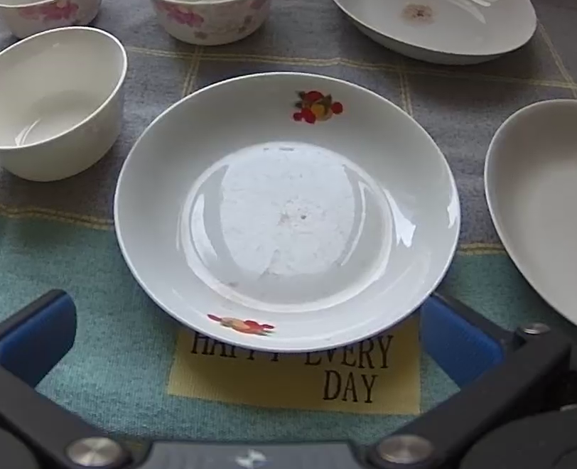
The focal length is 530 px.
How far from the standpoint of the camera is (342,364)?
256mm

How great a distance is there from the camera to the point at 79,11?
37.2 centimetres

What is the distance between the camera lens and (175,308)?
23.8cm

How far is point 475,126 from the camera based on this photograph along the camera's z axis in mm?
353

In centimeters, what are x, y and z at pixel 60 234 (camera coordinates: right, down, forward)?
(-13.3, 0.2, 28.9)

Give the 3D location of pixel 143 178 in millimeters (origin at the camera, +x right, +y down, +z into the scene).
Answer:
(-81, -31, 286)

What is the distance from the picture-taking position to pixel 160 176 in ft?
0.963

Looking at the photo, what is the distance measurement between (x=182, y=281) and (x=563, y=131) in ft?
0.877

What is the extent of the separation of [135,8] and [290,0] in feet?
0.447

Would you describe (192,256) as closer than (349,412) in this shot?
No

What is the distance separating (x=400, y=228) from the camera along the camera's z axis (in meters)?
0.294

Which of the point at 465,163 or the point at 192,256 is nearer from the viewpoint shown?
the point at 192,256

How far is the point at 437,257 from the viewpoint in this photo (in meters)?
0.263

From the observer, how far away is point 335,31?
0.407m

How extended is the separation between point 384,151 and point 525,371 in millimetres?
244

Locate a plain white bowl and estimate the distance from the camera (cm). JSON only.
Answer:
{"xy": [43, 113], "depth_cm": 33.1}

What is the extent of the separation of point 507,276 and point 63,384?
0.806ft

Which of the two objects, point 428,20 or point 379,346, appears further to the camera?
point 428,20
